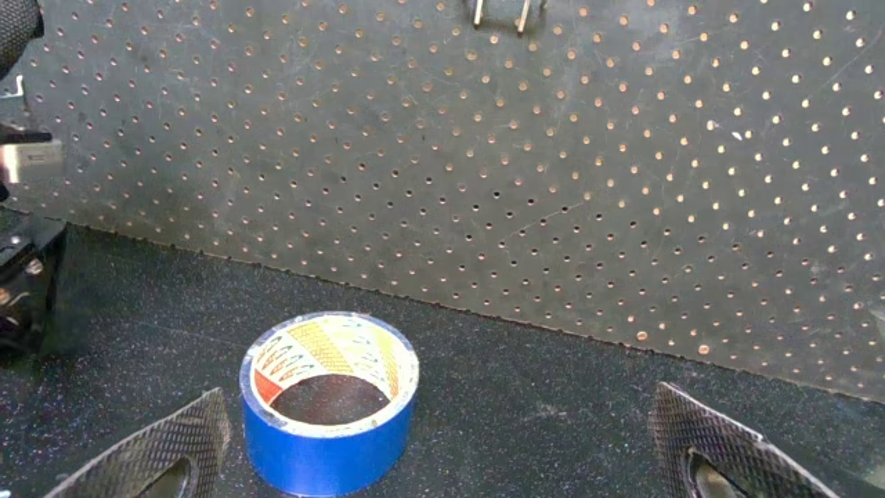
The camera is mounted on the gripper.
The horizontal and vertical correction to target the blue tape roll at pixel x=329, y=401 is 2.8in left and 5.5in down.
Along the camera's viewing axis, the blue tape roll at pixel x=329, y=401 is 11.0in out.
